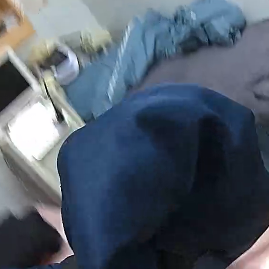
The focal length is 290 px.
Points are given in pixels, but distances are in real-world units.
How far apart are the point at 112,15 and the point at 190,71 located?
4.318ft

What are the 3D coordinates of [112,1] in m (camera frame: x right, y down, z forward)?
(-0.160, -1.056, 2.133)

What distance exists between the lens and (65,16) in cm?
241.2

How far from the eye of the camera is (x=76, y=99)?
1784 mm

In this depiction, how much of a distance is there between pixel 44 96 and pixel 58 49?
96.5 centimetres

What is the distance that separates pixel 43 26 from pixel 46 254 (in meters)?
2.025

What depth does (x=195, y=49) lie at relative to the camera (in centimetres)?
144.1

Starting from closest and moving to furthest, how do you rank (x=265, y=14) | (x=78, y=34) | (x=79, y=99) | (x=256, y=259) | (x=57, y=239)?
(x=256, y=259)
(x=57, y=239)
(x=265, y=14)
(x=79, y=99)
(x=78, y=34)

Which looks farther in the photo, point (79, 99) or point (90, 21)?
point (90, 21)

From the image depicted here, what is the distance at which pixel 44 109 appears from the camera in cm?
134.2

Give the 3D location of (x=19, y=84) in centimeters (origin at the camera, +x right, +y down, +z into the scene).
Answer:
(-57.5, -26.1, 137.6)

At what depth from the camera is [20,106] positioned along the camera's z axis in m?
1.362

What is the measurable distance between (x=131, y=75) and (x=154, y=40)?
0.819 ft

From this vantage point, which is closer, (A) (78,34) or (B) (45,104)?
(B) (45,104)

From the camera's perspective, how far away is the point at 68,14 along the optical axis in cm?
242.9

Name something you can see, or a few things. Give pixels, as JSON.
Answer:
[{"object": "navy garment", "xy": [160, 170]}]

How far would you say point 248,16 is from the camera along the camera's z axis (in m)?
1.350

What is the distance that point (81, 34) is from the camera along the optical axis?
2459 mm
